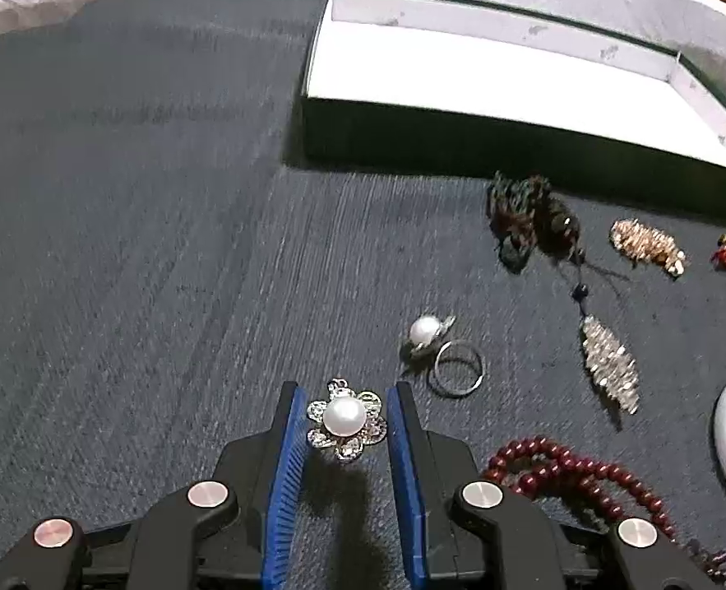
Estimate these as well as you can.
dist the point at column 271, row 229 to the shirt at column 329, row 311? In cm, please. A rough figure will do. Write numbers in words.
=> Can't see any shirt
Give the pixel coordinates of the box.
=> column 511, row 89
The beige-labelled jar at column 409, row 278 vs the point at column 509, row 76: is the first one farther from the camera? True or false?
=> Can't see any beige-labelled jar
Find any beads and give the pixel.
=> column 578, row 476
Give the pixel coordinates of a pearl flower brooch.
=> column 344, row 420
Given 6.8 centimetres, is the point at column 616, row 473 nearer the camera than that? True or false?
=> False
